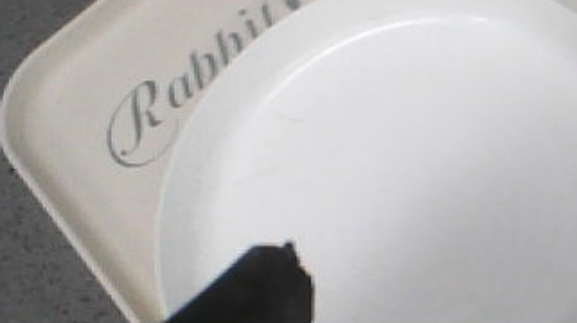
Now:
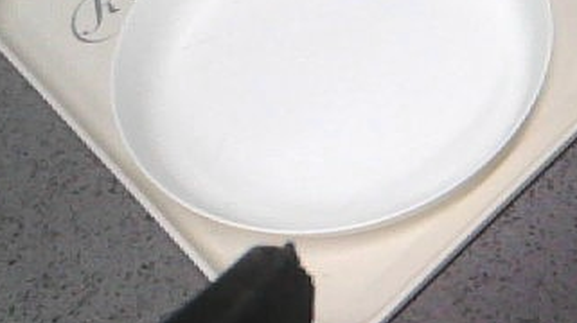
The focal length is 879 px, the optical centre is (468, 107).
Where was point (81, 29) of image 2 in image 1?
[119, 147]
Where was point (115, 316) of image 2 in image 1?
out of view
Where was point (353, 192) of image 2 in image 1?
out of view
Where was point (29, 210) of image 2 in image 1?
out of view
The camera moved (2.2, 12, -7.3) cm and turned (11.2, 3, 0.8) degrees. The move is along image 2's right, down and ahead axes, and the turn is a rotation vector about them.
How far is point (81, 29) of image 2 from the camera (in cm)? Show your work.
In image 1: (119, 147)
Lens distortion: small
With the camera's turn undone = (119, 147) rotated by (-11.2, -3, -0.8) degrees = (55, 332)
Shift in y = 332 - 29 = 303 px
Pixels from centre = 332 - 107 = 225 px
Depth = (focal length * move down - pixels from centre * move ahead) / shift = (879 * 12 - 225 * (-7.3)) / 303 = (10548 - (-1642.5)) / 303 = 12190.5 / 303 = 40.2 cm
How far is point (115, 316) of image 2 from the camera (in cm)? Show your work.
In image 1: out of view, so can't triangulate
Estimated depth ~ 32.6 cm
